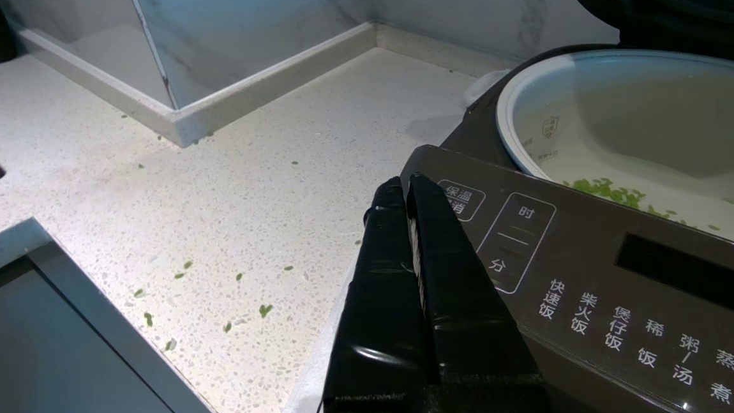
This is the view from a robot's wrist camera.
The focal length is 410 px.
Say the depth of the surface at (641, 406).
12.1 centimeters
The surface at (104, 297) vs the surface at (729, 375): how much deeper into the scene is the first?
27.8 centimeters
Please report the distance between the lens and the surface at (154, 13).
47.5 centimeters
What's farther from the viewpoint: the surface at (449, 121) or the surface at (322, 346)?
The surface at (449, 121)
